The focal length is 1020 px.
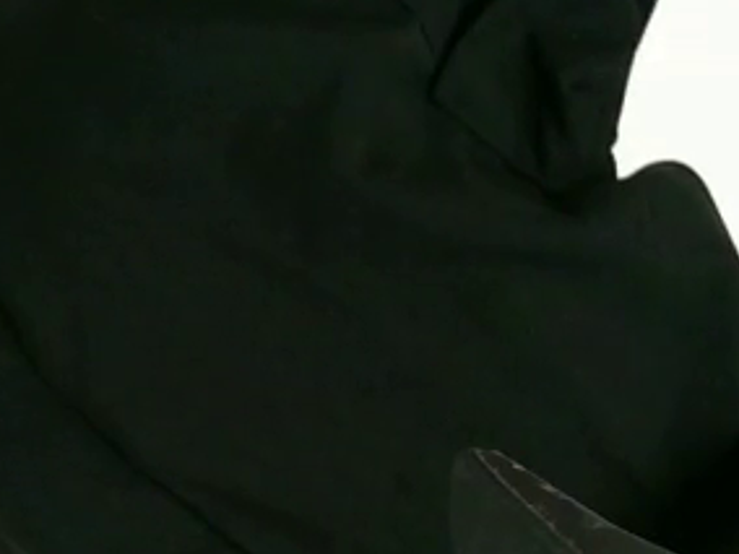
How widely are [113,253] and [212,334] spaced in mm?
34

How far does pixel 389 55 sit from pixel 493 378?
0.096 meters

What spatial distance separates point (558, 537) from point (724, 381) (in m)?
0.248

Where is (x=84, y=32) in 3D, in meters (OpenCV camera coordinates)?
(-0.071, -0.061, 0.249)

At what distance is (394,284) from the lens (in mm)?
282

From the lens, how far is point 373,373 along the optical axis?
11.16 inches

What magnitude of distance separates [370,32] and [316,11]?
0.017 meters

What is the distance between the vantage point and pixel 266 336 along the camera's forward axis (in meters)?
0.269

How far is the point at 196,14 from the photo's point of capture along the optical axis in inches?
10.10

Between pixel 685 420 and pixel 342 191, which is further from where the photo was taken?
pixel 685 420

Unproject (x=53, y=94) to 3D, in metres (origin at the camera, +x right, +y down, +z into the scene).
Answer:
(-0.079, -0.046, 0.245)

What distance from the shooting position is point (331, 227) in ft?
0.898

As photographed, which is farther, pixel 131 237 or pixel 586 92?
pixel 586 92

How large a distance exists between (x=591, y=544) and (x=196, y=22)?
0.191 meters

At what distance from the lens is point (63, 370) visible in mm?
249

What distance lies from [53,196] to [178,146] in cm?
3.4

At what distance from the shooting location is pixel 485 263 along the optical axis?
0.962 ft

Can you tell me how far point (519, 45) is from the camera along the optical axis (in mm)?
303

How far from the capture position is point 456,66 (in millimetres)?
292

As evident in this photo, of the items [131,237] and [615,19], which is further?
[615,19]

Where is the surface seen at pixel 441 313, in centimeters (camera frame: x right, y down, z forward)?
(1.9, 1.0, 28.9)
